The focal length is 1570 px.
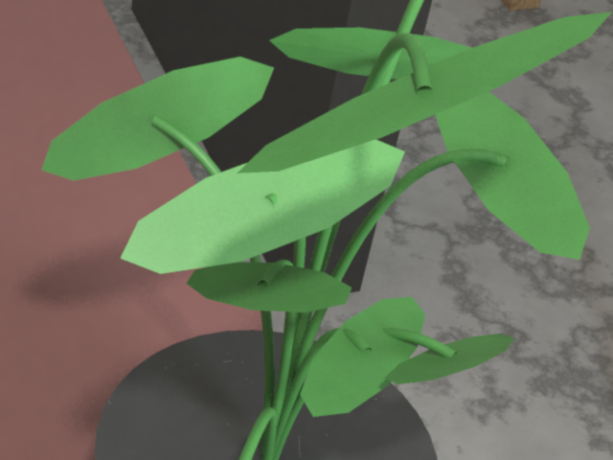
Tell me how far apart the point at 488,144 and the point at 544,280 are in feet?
4.490

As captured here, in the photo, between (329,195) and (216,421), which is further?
(216,421)

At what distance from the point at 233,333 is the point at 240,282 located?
17.5 centimetres

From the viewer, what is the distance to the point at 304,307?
46.8cm

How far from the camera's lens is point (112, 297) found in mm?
868

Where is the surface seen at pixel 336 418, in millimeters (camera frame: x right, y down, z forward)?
(13, 79, 657)

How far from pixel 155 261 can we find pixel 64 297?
408 mm

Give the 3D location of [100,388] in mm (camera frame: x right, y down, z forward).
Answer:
(-107, 82, 817)

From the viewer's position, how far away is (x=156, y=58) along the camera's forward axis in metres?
2.062

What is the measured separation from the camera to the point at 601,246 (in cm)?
191.8

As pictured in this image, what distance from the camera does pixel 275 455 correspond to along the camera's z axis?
63.1cm

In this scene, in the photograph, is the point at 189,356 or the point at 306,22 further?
the point at 306,22

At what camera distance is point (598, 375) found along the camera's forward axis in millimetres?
1751

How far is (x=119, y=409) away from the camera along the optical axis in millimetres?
642

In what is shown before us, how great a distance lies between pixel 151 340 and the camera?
2.783ft

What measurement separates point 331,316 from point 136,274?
2.892ft

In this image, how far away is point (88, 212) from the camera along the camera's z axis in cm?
91.7

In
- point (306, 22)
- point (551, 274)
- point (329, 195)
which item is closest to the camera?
point (329, 195)

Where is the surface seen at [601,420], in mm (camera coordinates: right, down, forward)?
(318, 206, 1700)

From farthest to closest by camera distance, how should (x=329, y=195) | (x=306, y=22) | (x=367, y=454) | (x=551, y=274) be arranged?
(x=551, y=274) → (x=306, y=22) → (x=367, y=454) → (x=329, y=195)

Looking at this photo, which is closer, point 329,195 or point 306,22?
point 329,195

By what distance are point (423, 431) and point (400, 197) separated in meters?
1.277
